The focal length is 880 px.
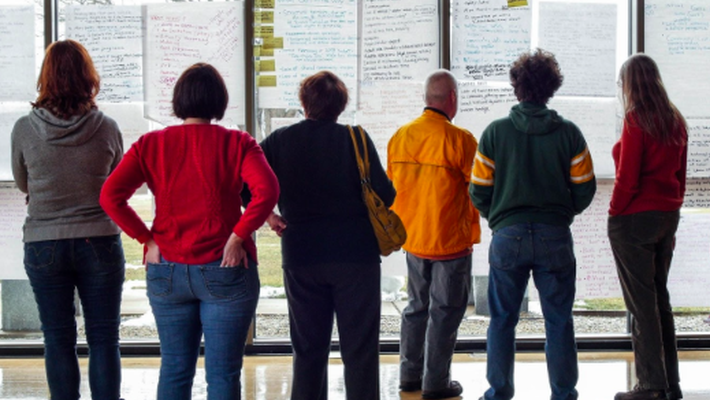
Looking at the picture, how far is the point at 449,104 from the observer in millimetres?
3880

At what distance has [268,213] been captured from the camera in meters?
2.80

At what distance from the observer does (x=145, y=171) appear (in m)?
2.82

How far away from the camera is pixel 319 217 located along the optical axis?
117 inches

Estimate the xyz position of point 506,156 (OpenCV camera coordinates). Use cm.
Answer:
(60, -17, 349)

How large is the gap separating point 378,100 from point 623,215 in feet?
5.39

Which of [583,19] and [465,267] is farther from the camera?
[583,19]

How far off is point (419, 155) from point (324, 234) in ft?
3.32

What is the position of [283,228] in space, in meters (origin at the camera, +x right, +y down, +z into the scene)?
(-0.24, 0.10, 3.00)

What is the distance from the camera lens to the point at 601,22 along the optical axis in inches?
193

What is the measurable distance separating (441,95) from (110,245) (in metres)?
1.54

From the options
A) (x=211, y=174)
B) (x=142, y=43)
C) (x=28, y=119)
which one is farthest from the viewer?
(x=142, y=43)

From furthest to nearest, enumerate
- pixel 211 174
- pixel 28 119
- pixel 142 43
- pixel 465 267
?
pixel 142 43 > pixel 465 267 > pixel 28 119 > pixel 211 174

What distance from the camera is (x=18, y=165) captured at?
3298 millimetres

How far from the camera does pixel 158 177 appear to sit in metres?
2.78

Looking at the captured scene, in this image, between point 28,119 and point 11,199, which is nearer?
point 28,119

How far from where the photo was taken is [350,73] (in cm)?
486

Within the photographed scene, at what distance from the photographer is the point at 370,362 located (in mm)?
3026

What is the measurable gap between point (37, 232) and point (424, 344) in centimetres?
183

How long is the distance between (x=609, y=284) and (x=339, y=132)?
249 centimetres

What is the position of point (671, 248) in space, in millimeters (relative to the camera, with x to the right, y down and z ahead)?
(1371, 211, 3791)

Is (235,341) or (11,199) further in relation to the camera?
(11,199)

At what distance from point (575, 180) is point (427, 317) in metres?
0.99
